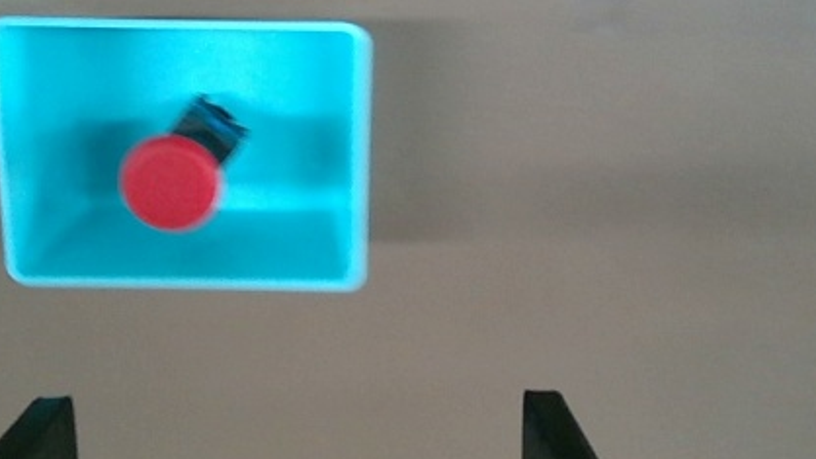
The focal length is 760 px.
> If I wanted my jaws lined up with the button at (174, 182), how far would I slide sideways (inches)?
Left 2.2 inches
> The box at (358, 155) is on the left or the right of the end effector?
Right
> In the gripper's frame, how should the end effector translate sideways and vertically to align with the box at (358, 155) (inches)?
Right 0.5 inches and up 1.5 inches
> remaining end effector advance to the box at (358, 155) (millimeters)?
147 millimeters
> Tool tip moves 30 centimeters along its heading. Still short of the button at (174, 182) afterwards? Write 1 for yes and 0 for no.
0
